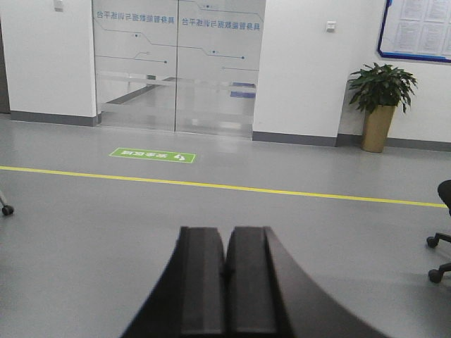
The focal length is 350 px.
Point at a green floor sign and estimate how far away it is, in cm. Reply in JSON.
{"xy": [153, 155], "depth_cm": 315.8}
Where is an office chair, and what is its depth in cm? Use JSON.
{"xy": [431, 241], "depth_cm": 196.8}
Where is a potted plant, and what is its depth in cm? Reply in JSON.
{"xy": [380, 98], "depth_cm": 359.0}
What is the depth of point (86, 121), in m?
3.956
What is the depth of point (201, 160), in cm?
312.7
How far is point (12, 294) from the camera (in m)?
1.392
